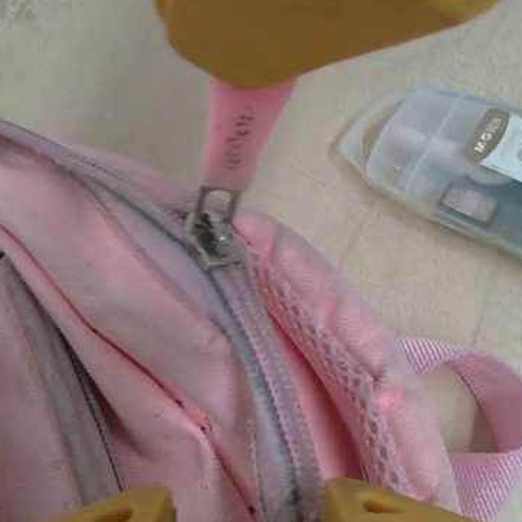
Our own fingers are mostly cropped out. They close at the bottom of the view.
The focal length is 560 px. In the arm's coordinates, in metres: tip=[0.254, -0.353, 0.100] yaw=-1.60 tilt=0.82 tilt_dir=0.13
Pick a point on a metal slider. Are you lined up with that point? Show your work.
Metal slider: pixel (213, 226)
Spot straight below the gripper: (249, 505)
Gap right in the image ≈ -0.007 m
Gap up in the image ≈ 0.055 m
Image right, in the arm's axes = (cos(yaw), sin(yaw)) = (cos(-1.60), sin(-1.60)) = (-0.029, -1.000)
Image up, in the arm's axes = (-sin(yaw), cos(yaw)) = (1.000, -0.029)
Move = gap right × image right + gap up × image up = -0.007 × (-0.029, -1.000) + 0.055 × (1.000, -0.029) = (0.055, 0.005) m
New position = tip + move = (0.254, -0.353) + (0.055, 0.005) = (0.309, -0.348) m
Distance to move = √(0.055² + 0.005²) = 0.055 m
Lined up (within 0.02 m)? 0.055 ≥ 0.02, so no
